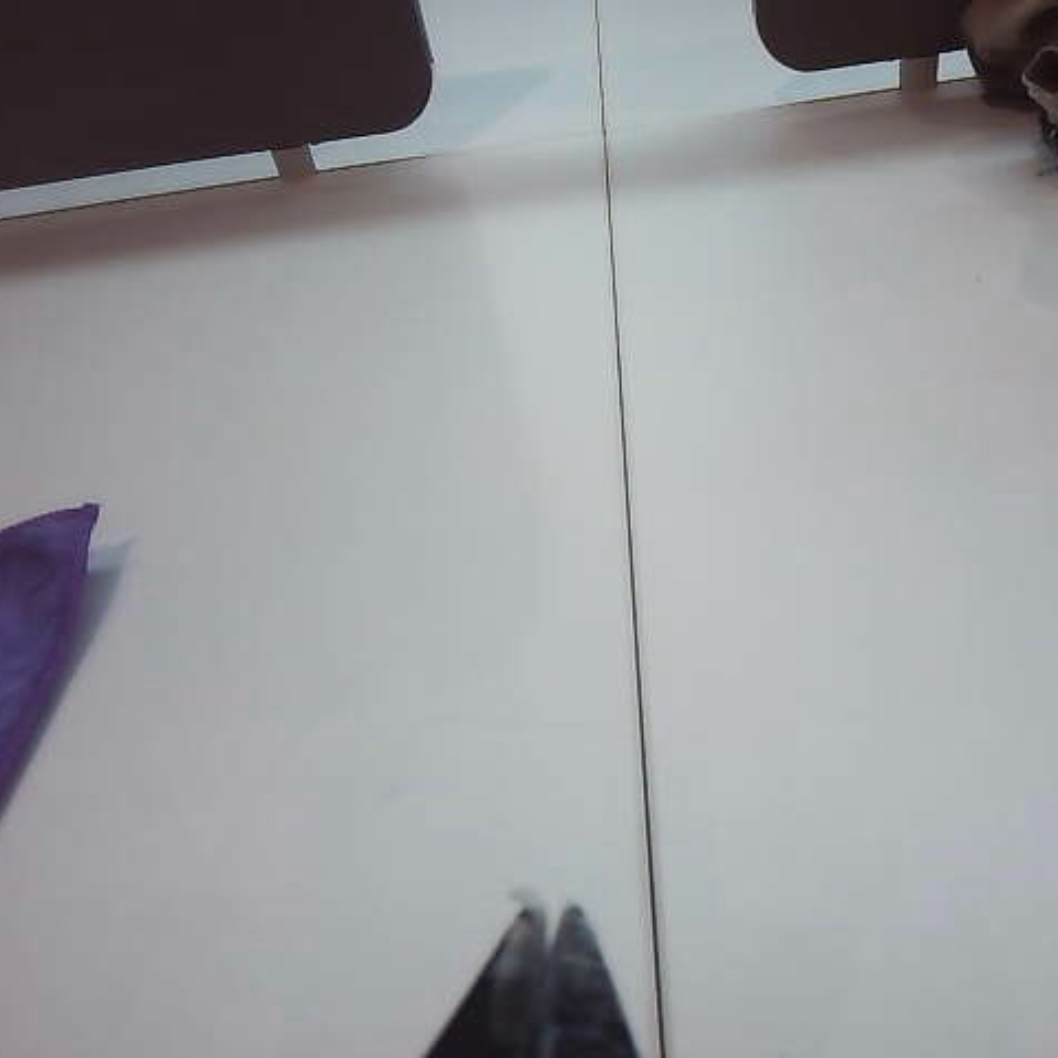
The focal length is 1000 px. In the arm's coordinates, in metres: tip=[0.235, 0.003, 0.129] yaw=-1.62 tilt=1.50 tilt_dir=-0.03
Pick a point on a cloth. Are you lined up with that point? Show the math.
Cloth: at (7, 589)
Spot straight below the gripper: below the picture
Gap right in the picture ≈ -0.225 m
Gap up in the picture ≈ 0.199 m
Picture right, in the arm's axes = (cos(yaw), sin(yaw)) = (cos(-1.62), sin(-1.62)) = (-0.049, -0.999)
Picture up, in the arm's axes = (-sin(yaw), cos(yaw)) = (0.999, -0.049)
Move = gap right × picture right + gap up × picture up = -0.225 × (-0.049, -0.999) + 0.199 × (0.999, -0.049) = (0.210, 0.215) m
Target = tip + move = (0.235, 0.003) + (0.210, 0.215) = (0.445, 0.218) m
Length of the move = √(0.210² + 0.215²) = 0.301 m
Lined up (within 0.02 m)? 0.301 ≥ 0.02, so no
